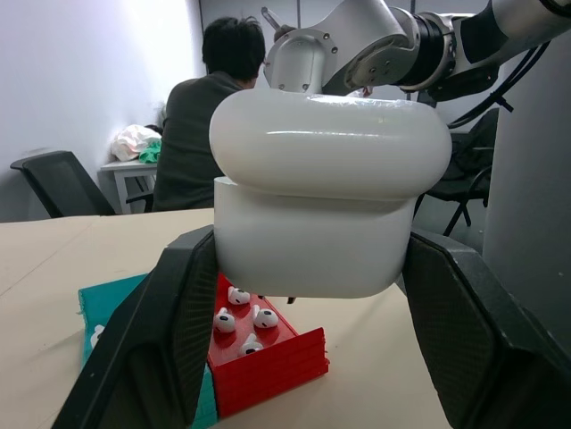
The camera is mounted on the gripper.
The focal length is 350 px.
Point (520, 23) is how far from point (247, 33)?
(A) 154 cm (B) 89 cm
(B)

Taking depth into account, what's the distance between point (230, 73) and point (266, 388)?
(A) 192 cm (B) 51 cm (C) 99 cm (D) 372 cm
(C)

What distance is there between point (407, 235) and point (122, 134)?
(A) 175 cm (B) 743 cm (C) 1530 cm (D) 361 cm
(A)

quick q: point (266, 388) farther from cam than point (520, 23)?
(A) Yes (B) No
(B)

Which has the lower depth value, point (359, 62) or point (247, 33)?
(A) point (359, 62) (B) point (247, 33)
(A)

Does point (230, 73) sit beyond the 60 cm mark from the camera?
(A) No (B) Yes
(B)

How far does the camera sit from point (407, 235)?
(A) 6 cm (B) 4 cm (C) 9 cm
(C)

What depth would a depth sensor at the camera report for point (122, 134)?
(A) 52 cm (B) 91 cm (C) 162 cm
(C)

